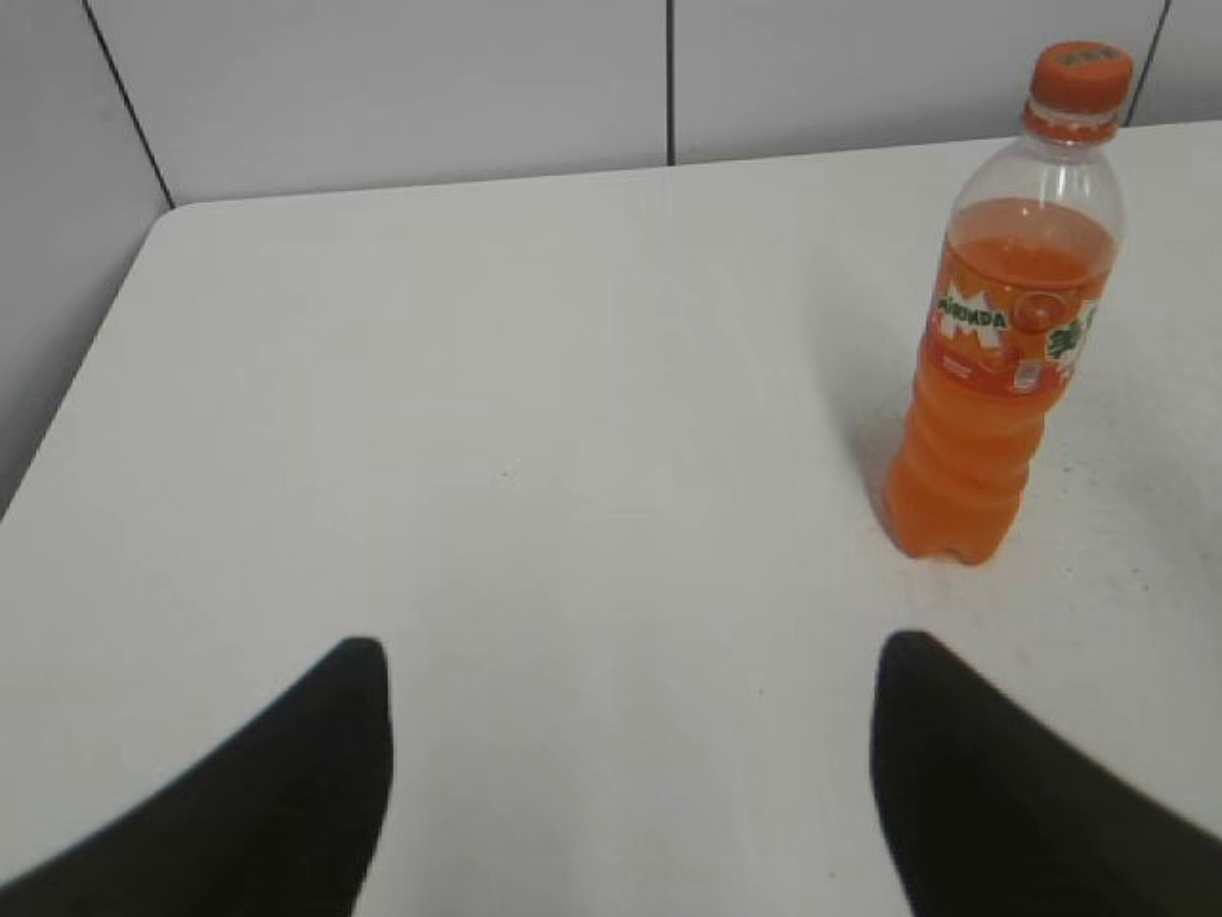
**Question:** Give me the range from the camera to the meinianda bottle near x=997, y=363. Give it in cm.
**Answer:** Approx. 36.9 centimeters.

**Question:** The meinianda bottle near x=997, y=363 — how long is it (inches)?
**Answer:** Approx. 9.0 inches.

